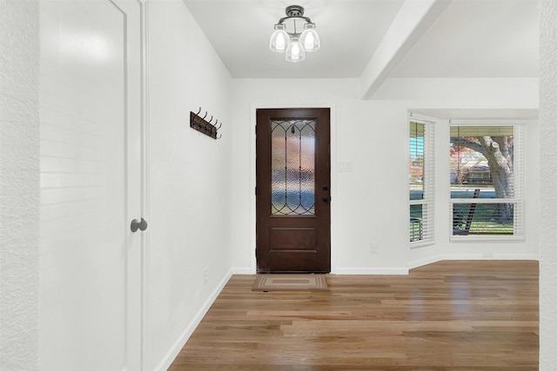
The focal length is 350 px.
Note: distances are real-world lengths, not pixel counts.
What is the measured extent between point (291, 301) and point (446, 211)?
9.31ft

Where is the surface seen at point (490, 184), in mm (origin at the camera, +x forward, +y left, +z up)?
(5008, -3064, 13)

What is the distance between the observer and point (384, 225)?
13.8ft

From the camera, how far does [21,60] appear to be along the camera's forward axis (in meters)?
0.77

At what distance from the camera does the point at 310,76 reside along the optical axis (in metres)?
4.09

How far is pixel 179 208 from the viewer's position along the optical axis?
235 cm

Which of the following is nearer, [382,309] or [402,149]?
[382,309]

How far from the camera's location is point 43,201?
1.09 m

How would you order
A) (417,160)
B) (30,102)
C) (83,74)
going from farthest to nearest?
(417,160), (83,74), (30,102)

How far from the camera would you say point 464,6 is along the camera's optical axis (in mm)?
2408

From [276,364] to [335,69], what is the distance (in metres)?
3.01

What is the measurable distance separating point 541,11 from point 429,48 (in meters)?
2.69

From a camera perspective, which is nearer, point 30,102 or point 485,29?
point 30,102

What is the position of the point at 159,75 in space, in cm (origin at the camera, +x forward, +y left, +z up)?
(200, 69, 64)

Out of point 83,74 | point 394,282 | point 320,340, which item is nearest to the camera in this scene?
point 83,74

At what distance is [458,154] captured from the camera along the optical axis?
4961 mm

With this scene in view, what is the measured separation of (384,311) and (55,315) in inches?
102

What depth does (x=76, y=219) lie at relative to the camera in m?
1.26

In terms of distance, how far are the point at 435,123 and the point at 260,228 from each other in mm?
2793

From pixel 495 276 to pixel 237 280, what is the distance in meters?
3.03

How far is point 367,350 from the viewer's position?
7.67 ft

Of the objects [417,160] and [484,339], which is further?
[417,160]

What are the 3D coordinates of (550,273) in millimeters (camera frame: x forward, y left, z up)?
(777, -610, -197)
